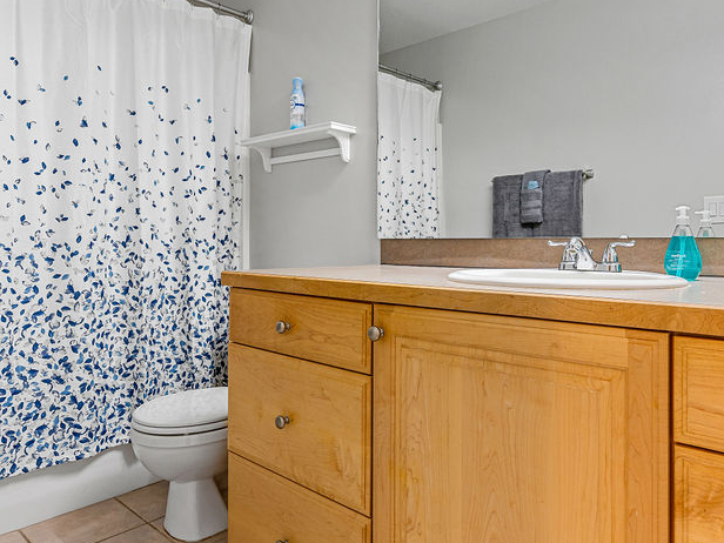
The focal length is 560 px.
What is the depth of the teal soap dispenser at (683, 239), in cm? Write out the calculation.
Edge pixels: (688, 207), (676, 277)
True size ≈ 15.9 cm
Apparent size = √((688 − 676)² + (277 − 207)²) = 71 px
Depth = focal length × true size / apparent size = 560 × 15.9 / 71 = 125.4 cm
